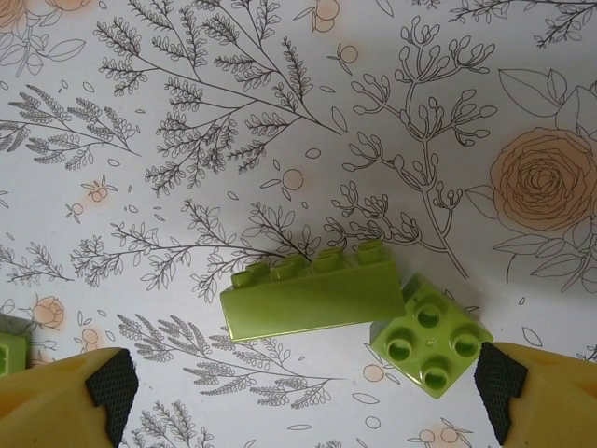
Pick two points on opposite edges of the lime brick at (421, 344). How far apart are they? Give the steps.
Physical size ≈ 3.1 cm
Edge pixels: (400, 370), (455, 304)
Size in the image = √((455 - 400)² + (370 - 304)²) = 86 px
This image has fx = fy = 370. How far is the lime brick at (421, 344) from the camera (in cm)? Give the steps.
Depth = focal length × physical size / size in the image = 370 × 3.1 / 86 = 13.3 cm
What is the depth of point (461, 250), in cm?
14.5
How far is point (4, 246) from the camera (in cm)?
18.7
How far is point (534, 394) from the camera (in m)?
0.072
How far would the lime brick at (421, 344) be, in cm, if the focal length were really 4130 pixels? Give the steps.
Depth = focal length × physical size / size in the image = 4130 × 3.1 / 86 = 148.9 cm
